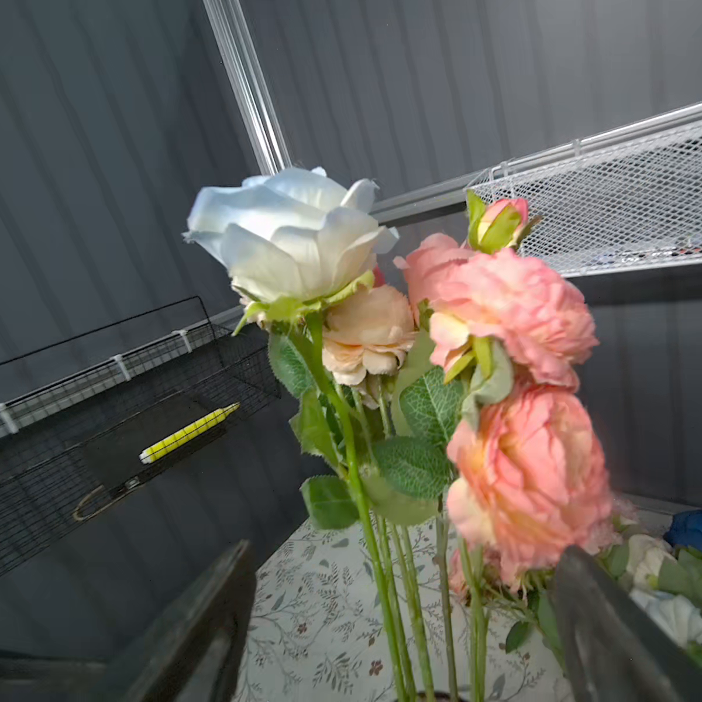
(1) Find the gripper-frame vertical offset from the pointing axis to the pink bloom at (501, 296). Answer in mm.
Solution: 29 millimeters up
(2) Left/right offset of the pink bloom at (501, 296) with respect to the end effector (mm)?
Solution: 43 millimeters to the right
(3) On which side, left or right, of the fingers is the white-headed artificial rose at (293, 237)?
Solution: Left
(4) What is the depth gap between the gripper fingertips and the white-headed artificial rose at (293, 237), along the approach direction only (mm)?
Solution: 86 millimeters
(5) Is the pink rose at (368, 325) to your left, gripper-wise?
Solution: Yes
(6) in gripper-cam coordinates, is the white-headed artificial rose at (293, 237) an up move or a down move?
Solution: Up
